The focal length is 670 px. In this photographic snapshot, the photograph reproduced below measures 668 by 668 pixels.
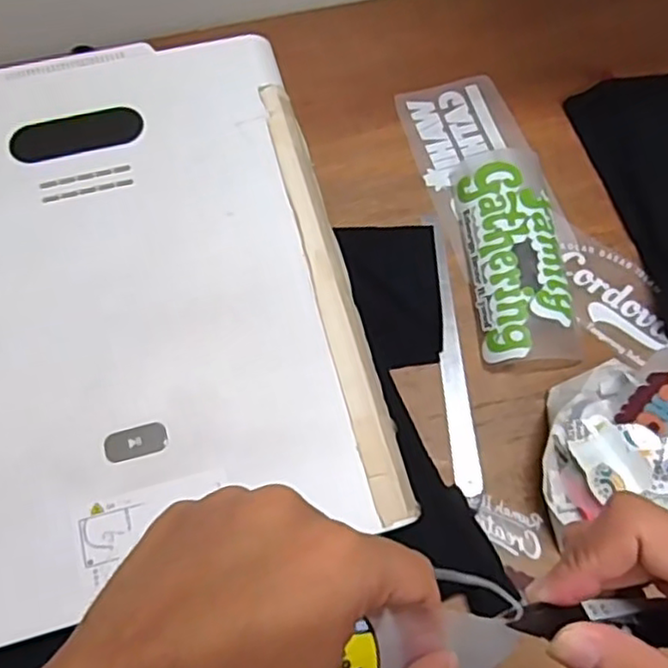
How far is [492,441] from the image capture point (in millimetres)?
727

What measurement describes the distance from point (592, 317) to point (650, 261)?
0.101 meters

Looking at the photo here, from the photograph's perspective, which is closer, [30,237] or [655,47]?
[30,237]

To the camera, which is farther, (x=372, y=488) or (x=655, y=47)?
(x=655, y=47)

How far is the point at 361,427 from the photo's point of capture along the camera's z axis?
55.3 cm

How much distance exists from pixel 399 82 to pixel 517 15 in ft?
0.790

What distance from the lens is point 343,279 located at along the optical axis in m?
0.610

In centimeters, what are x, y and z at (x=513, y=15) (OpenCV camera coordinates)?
(26.3, -46.4, 97.9)

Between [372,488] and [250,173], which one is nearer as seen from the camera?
[372,488]

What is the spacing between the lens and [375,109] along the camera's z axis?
87.3 centimetres

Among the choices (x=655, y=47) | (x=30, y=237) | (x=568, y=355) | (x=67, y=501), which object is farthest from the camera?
(x=655, y=47)

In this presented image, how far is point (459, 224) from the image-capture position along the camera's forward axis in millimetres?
807

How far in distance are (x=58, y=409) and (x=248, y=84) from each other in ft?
1.160

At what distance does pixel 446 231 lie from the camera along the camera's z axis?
0.803m

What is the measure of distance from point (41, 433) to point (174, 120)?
12.31 inches

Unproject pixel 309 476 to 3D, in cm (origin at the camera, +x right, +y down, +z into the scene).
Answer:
(-2.0, 11.4, 53.5)

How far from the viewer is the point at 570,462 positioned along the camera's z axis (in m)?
0.696

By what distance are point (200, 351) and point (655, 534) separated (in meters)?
0.422

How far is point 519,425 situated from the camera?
2.415ft

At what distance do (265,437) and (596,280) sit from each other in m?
0.468

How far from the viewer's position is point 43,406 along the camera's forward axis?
0.543m

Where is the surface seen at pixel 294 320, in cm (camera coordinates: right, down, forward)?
(-3.4, -1.1, 57.9)

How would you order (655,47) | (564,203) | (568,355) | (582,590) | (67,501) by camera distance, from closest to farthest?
1. (582,590)
2. (67,501)
3. (568,355)
4. (564,203)
5. (655,47)
